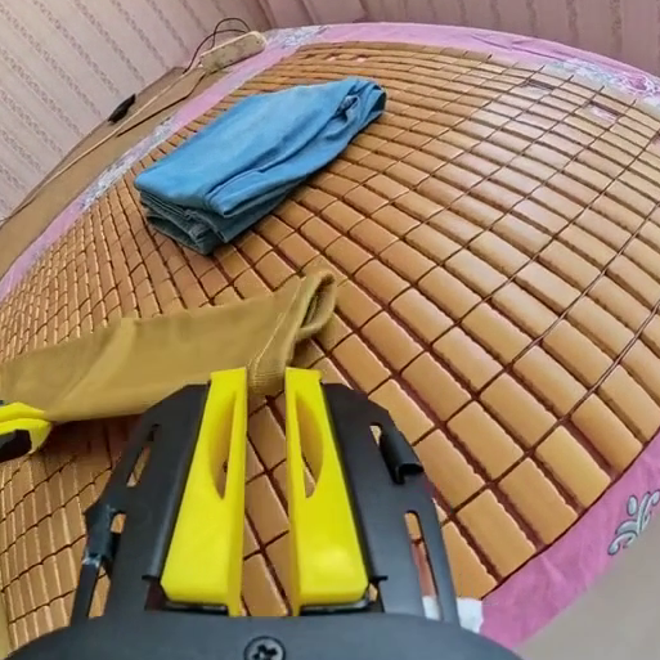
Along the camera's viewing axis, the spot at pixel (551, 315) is 20.8 cm out.
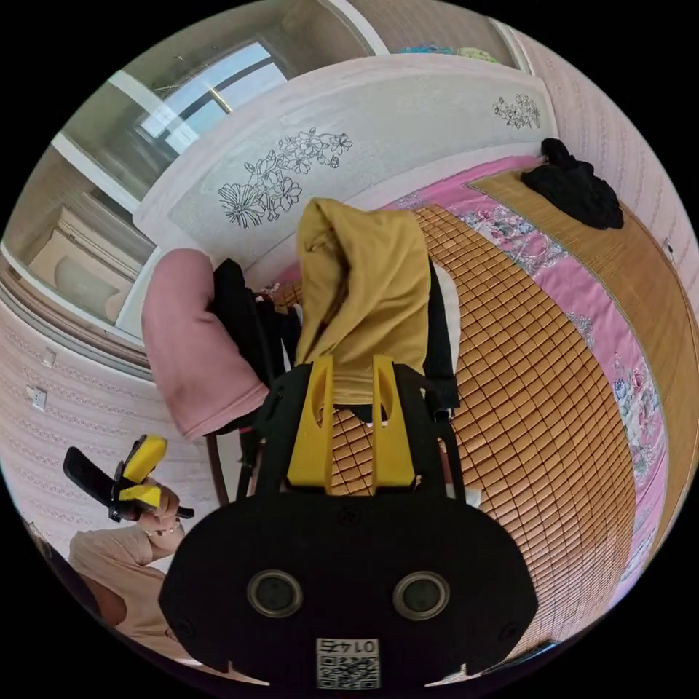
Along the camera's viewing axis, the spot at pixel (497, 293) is 29.2 cm out.
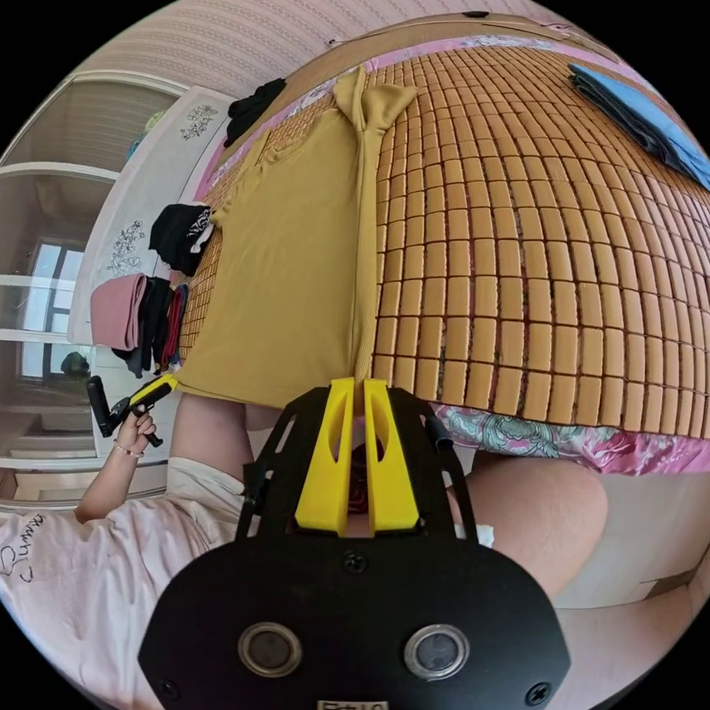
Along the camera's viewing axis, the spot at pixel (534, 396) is 16.2 cm out.
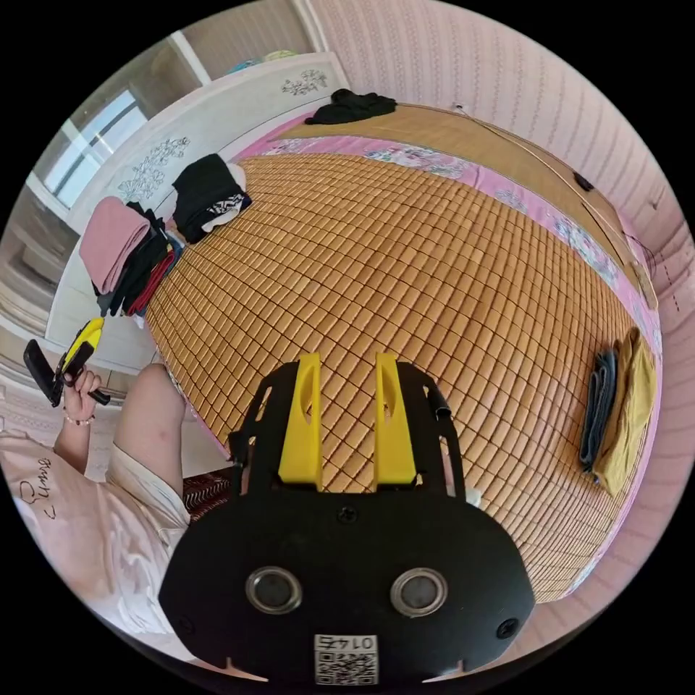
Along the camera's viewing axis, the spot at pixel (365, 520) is 4.2 cm out.
